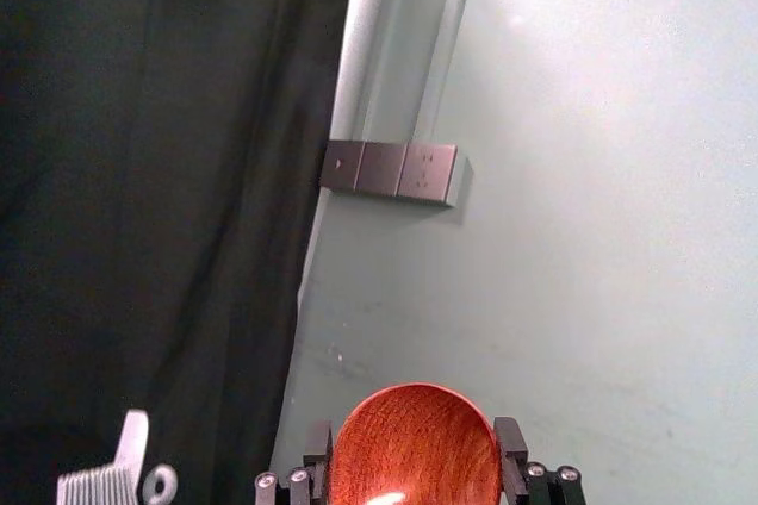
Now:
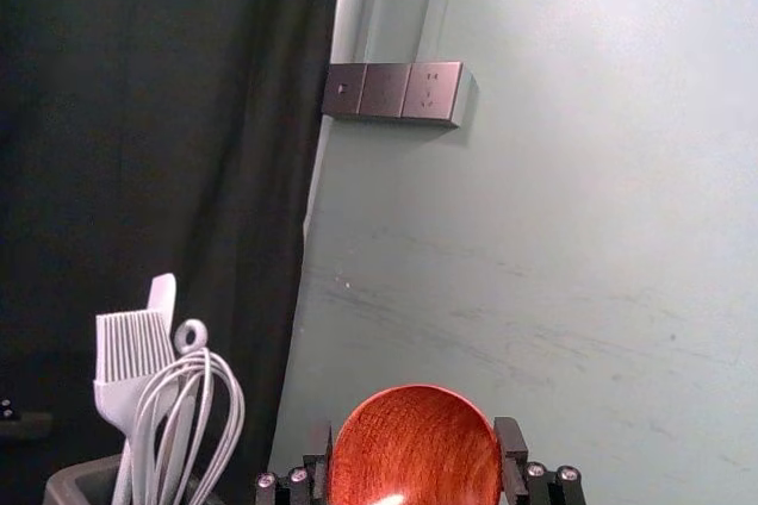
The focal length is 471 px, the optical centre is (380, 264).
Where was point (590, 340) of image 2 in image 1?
[585, 431]
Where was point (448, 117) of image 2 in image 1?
[443, 198]
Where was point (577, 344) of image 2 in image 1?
[572, 435]
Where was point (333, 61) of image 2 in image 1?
[332, 137]
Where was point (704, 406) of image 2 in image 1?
out of view
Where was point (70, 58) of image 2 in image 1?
[75, 137]
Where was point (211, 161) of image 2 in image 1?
[208, 232]
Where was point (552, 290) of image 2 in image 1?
[546, 376]
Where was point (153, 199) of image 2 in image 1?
[147, 270]
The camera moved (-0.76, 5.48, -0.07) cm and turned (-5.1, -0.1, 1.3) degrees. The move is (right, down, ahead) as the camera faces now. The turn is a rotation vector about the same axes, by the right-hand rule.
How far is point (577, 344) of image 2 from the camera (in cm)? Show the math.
Match in image 1: (572, 435)
Lens distortion: small
Without the rotation = (572, 435) rotated by (5.1, 0.1, -1.3) degrees = (571, 385)
Parallax in y = 385 - 344 = 41 px
Pixels from centre = 385 - 264 = 121 px
Depth = (focal length × move down - pixels from centre × move ahead) / parallax = (471 × 5.48 - 121 × (-0.07)) / 41 = (2581.08 - (-8.47)) / 41 = 2589.55 / 41 = 63.2 cm
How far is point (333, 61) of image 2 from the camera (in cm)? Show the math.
Match in image 1: (332, 137)
Lens distortion: small
Without the rotation = (332, 137) rotated by (5.1, 0.1, -1.3) degrees = (328, 92)
Parallax in y = 92 - 61 = 31 px
Pixels from centre = 92 - 264 = -172 px
Depth = (focal length × move down - pixels from centre × move ahead) / parallax = (471 × 5.48 - (-172) × (-0.07)) / 31 = (2581.08 - 12.04) / 31 = 2569.04 / 31 = 82.9 cm
